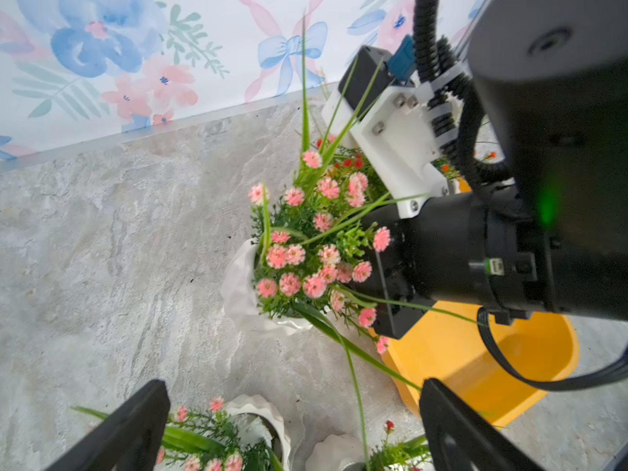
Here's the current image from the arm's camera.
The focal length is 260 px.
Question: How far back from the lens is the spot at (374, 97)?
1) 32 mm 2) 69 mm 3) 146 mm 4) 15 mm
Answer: 3)

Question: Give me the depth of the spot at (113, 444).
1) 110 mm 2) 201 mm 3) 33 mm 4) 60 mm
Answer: 4)

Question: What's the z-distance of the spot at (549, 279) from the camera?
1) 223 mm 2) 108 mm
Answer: 2)

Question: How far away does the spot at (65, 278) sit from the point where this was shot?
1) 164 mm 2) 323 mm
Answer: 2)

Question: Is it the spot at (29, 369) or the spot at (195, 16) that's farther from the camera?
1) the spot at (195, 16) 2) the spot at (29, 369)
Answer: 1)

